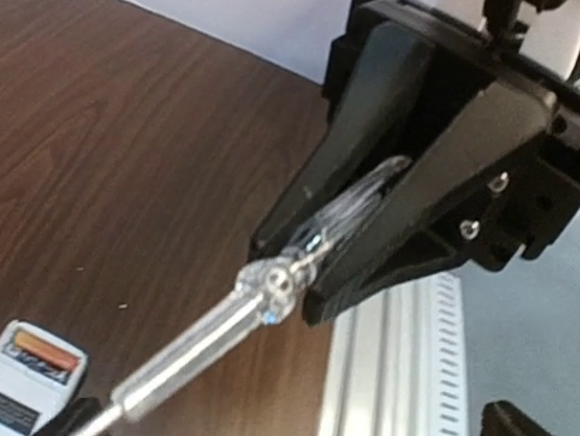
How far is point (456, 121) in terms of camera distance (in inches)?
4.44

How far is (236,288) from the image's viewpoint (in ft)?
0.321

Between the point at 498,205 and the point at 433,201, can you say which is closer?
the point at 433,201

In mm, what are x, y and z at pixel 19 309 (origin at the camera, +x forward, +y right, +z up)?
(278, -179, -63)

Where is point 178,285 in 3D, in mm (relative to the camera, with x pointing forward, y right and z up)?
(345, -82, -50)

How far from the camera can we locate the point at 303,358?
34.4 centimetres

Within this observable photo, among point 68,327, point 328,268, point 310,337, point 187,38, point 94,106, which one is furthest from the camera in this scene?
point 187,38

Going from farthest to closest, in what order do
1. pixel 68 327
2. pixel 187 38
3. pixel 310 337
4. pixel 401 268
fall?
pixel 187 38 → pixel 310 337 → pixel 68 327 → pixel 401 268

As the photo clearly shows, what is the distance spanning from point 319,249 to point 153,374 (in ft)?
0.147

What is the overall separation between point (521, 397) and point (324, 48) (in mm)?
517

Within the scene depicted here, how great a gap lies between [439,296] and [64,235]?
33.8cm

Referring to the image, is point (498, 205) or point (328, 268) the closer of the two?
point (328, 268)

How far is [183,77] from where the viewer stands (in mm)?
530

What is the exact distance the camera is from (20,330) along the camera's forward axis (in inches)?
10.11

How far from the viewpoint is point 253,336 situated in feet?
1.118

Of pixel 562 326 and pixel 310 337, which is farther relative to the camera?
pixel 562 326

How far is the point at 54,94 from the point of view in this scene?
426mm

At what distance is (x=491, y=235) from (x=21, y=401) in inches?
9.86

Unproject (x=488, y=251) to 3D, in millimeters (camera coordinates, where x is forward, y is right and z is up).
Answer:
(156, 69, -12)

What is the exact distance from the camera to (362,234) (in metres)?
0.105

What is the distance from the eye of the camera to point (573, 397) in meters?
0.416

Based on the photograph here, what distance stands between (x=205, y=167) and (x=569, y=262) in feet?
1.676

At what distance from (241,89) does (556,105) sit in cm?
47.3
